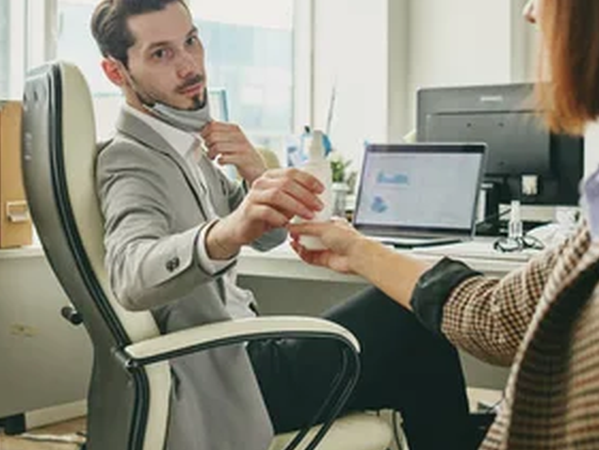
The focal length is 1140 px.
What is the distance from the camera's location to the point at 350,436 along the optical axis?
2136 mm

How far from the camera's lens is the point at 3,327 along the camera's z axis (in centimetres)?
257

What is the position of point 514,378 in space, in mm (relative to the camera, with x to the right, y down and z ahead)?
(177, 126, 979)

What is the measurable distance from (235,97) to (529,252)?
3.92m

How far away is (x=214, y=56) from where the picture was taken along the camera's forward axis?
6223 mm

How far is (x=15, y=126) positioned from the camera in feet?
8.74

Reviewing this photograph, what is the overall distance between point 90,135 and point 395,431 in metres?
0.85

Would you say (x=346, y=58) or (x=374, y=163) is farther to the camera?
(x=346, y=58)

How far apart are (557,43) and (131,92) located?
4.31 feet

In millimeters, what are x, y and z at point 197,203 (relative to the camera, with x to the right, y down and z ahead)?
(-196, -41, 2180)

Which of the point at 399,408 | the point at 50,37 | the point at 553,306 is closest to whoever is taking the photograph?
the point at 553,306

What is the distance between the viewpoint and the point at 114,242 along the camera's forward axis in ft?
6.25

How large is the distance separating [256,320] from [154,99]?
57 centimetres

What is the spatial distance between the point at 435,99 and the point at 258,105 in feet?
10.1

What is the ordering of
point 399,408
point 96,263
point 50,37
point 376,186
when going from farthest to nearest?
point 50,37, point 376,186, point 399,408, point 96,263

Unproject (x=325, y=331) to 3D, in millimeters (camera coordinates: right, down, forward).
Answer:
(40, 172, 1876)

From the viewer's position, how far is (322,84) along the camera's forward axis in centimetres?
673

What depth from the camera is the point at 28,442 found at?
12.7 ft

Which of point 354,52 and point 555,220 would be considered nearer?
point 555,220

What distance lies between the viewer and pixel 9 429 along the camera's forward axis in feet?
12.7

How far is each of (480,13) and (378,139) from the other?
885 millimetres

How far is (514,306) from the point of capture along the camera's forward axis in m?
1.27

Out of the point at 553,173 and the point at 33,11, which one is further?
the point at 33,11
